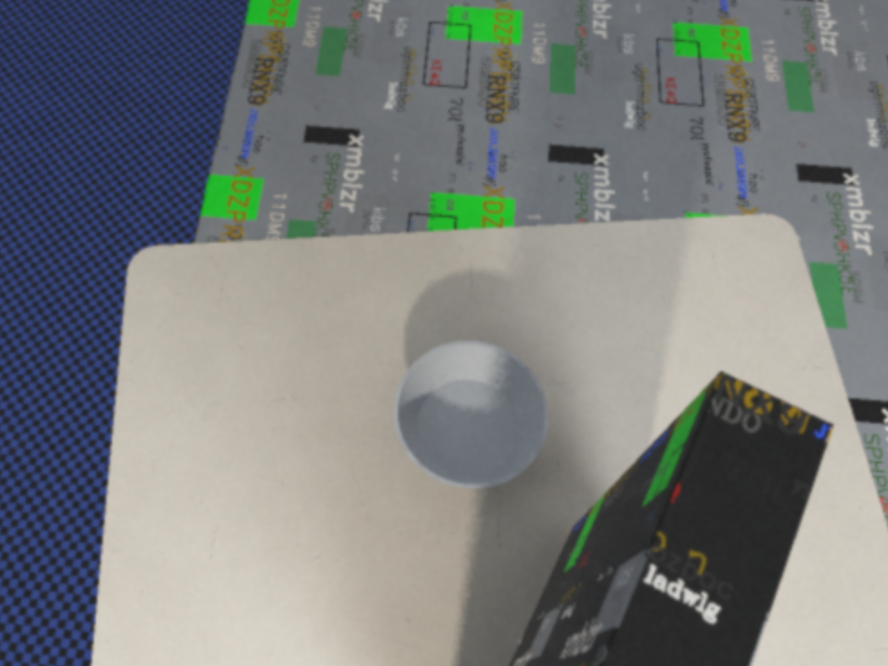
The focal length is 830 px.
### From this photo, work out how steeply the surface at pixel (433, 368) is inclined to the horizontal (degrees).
67°

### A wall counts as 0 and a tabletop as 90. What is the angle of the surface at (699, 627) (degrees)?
90°

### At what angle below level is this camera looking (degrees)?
66°

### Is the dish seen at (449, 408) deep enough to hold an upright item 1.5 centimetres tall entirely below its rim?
yes

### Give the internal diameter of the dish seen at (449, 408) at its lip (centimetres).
7.7 centimetres

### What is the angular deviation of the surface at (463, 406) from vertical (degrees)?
90°

